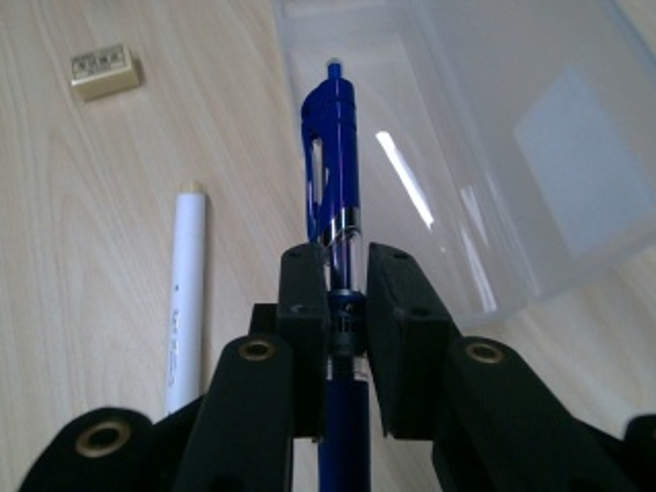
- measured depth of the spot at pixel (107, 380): 16.9 centimetres
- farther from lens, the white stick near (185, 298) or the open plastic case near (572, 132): the white stick
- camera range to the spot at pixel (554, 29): 15.4 centimetres
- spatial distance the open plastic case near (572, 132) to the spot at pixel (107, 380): 18.9 centimetres
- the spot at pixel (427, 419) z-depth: 7.3 centimetres
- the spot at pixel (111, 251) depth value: 19.2 centimetres
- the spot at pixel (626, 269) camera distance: 19.1 centimetres
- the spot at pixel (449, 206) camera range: 20.3 centimetres
